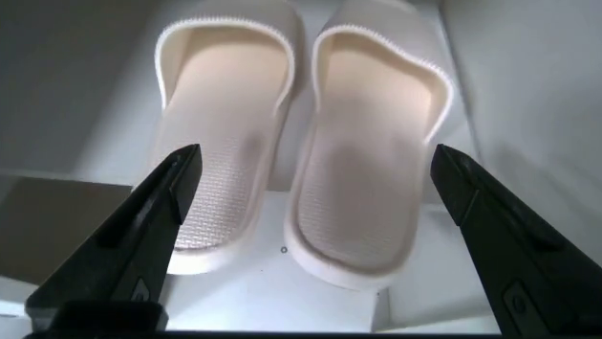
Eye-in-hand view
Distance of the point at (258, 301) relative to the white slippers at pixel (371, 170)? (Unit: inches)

10.7

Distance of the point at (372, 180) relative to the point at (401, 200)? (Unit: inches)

0.8

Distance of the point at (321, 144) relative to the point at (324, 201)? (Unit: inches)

1.5

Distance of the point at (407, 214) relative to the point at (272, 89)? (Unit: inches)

4.6

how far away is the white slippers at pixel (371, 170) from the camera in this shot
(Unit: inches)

7.2

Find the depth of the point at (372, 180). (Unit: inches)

7.2

